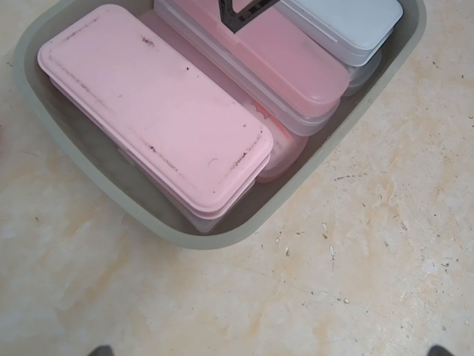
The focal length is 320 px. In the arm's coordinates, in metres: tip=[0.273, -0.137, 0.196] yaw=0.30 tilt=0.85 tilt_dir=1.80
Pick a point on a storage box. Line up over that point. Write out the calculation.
Storage box: pixel (405, 33)
Going straight down, the gripper lands at: (240, 323)
Offset right in the picture ≈ 0.163 m
Offset up in the picture ≈ 0.256 m
Picture right, in the arm's axes = (cos(yaw), sin(yaw)) = (cos(0.30), sin(0.30)) = (0.955, 0.296)
Picture up, in the arm's axes = (-sin(yaw), cos(yaw)) = (-0.296, 0.955)
Move = offset right × picture right + offset up × picture up = 0.163 × (0.955, 0.296) + 0.256 × (-0.296, 0.955) = (0.080, 0.293) m
Target = tip + move = (0.273, -0.137) + (0.080, 0.293) = (0.353, 0.156) m
Length of the move = √(0.080² + 0.293²) = 0.304 m
Lined up to begin with (within 0.02 m)? 0.304 ≥ 0.02, so no
